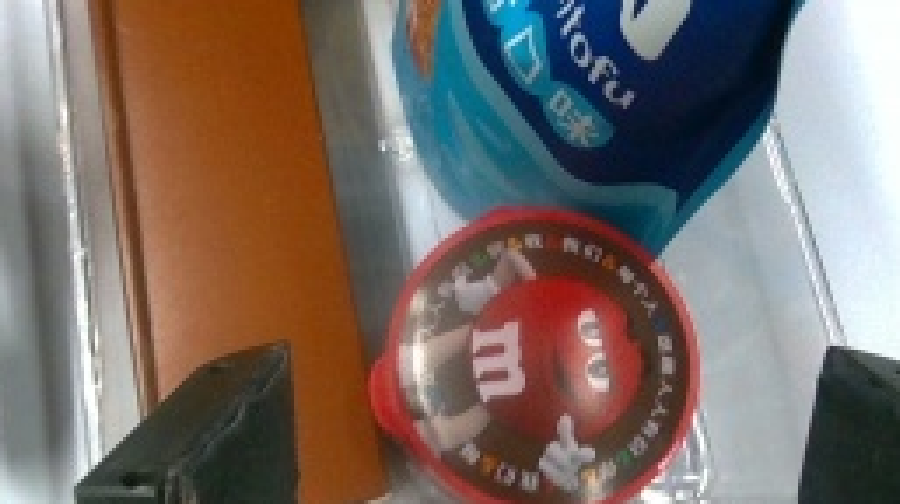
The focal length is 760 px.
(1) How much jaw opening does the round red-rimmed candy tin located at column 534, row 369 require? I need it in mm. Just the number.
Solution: 59
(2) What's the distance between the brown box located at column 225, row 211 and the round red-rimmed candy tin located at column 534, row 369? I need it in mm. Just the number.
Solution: 79
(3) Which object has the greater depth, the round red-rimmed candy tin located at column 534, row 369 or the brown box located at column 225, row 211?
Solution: brown box
